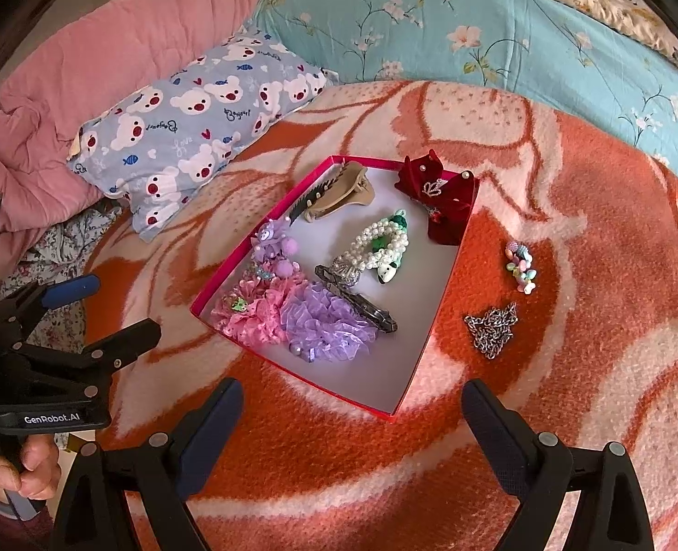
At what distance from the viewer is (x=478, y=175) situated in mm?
340

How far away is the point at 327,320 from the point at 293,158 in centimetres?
34.0

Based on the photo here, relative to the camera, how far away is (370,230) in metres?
0.280

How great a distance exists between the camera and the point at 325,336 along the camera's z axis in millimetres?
200

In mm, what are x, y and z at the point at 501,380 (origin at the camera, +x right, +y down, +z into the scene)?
(127, 80, 185)

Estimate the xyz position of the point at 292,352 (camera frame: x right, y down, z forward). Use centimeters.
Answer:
(-3.8, 6.3, 22.6)

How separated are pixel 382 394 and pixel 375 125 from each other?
1.443 feet

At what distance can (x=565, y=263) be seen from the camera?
0.778 feet

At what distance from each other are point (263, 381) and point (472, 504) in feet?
0.605

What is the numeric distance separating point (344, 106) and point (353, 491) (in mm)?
610

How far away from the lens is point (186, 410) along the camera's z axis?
0.631 ft

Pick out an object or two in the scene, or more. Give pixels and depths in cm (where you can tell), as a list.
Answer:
- blanket [325,459]: 17.1 cm
- tray [387,368]: 20.0 cm
- pearl bracelet [382,242]
- bead charm [523,264]: 24.6 cm
- chain [491,330]
- purple scrunchie [331,324]: 20.3 cm

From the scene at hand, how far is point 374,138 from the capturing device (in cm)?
43.4

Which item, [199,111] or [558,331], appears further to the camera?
[199,111]

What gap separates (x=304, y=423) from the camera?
192 millimetres

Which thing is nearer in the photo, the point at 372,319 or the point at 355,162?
the point at 372,319

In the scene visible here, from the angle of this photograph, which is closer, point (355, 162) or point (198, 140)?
point (355, 162)

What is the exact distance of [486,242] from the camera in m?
0.277
